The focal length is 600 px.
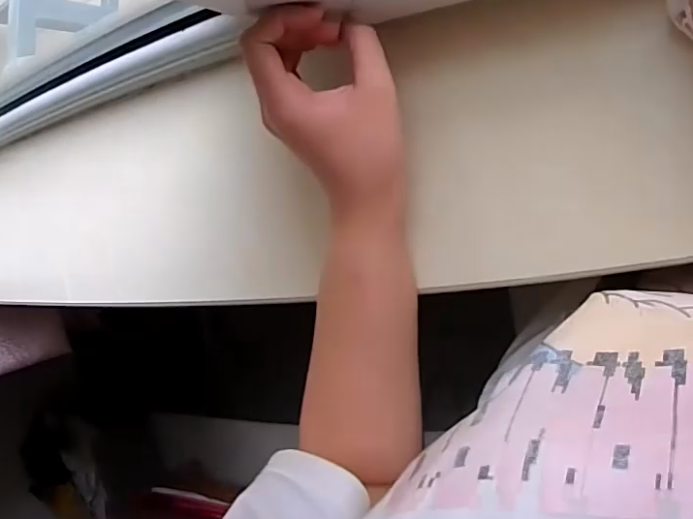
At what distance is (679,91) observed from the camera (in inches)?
11.77

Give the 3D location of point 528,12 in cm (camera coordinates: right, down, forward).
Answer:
(10.9, -15.5, 33.8)

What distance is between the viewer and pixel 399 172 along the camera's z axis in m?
0.341

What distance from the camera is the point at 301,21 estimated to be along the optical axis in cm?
31.2

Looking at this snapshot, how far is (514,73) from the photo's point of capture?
34.8 centimetres

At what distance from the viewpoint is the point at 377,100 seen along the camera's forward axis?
0.319 metres

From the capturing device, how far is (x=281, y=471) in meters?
0.299

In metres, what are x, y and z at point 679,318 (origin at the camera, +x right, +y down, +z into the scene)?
(0.165, 0.035, 0.268)

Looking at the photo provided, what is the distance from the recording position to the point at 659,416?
212 mm

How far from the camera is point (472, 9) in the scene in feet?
1.166

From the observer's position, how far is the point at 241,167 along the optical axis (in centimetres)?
45.2
